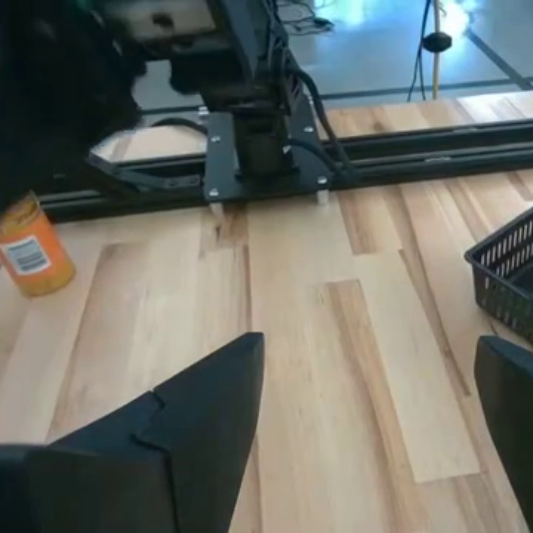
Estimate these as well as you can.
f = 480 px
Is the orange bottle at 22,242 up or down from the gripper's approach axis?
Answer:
Down
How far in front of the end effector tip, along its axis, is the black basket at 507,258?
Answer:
10.6 inches
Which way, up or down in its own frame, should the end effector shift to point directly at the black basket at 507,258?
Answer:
Down
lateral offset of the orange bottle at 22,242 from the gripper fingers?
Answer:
Left: 10.0 inches
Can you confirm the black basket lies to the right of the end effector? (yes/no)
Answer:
Yes
